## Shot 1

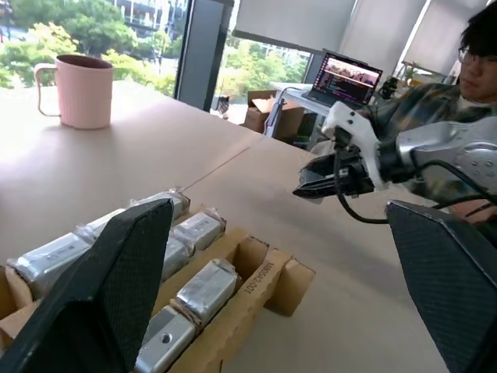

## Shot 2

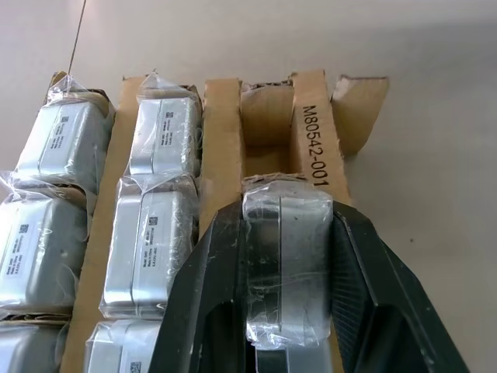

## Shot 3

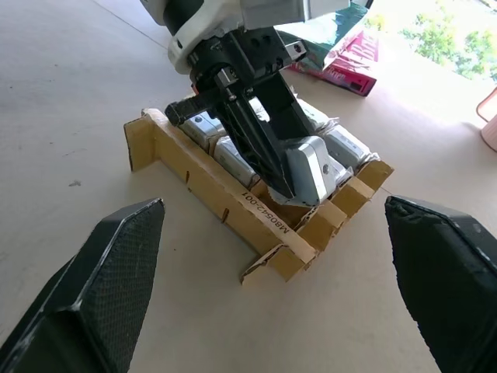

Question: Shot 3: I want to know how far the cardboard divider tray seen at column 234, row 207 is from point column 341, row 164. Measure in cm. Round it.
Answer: 10 centimetres

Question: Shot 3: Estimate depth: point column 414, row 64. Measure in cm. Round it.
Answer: 58 centimetres

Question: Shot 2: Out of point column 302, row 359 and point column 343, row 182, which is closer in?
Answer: point column 302, row 359

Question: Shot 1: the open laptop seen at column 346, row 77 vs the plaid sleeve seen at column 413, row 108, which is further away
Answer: the open laptop

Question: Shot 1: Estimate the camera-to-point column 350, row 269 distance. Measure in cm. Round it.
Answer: 34 centimetres

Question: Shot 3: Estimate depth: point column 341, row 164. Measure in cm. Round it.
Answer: 26 centimetres

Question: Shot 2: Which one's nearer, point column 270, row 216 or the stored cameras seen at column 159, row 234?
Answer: point column 270, row 216

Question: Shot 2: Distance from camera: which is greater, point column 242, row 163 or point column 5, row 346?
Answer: point column 242, row 163

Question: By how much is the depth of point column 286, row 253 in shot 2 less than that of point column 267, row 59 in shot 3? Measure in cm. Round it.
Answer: 10 centimetres

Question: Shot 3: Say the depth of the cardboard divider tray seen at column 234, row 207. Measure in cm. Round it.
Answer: 23 centimetres

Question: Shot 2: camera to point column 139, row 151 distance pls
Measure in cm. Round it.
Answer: 12 centimetres

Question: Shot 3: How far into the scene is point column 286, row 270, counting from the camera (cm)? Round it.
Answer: 22 centimetres

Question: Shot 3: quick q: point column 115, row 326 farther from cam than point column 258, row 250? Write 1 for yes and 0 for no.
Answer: 0

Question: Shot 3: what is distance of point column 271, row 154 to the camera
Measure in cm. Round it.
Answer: 19 centimetres

